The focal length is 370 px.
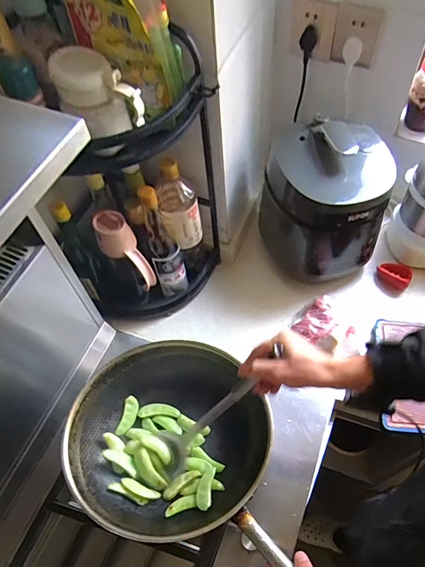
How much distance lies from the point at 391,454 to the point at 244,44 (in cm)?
109.0

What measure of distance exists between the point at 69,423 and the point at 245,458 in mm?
300

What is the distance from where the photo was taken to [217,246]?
93.1cm

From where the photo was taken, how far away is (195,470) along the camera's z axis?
0.588m

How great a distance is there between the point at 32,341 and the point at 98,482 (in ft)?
1.326

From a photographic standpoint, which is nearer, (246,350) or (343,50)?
(246,350)

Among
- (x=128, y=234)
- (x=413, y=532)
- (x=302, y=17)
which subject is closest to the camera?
(x=413, y=532)

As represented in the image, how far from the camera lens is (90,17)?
60.1cm

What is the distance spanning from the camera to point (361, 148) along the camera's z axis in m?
0.803

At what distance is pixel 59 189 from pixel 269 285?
464 mm

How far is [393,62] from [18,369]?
1072 millimetres

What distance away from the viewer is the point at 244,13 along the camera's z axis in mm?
819

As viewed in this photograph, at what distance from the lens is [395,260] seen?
3.092 ft

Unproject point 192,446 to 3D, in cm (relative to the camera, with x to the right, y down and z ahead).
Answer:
(-3.9, 29.8, 62.0)

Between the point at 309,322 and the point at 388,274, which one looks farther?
the point at 388,274

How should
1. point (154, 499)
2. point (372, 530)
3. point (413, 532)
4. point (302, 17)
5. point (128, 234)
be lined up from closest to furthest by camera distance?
point (413, 532)
point (372, 530)
point (154, 499)
point (128, 234)
point (302, 17)

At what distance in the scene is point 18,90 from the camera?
0.561 m

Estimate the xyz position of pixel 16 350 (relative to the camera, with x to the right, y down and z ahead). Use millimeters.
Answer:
(-419, 165, 857)

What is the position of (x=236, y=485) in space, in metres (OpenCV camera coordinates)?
(0.038, 0.353, 0.569)

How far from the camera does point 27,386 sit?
2.890 ft

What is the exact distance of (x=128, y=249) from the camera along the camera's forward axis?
0.754 metres

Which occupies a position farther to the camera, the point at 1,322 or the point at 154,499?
the point at 1,322

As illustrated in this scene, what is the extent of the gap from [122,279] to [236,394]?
427mm
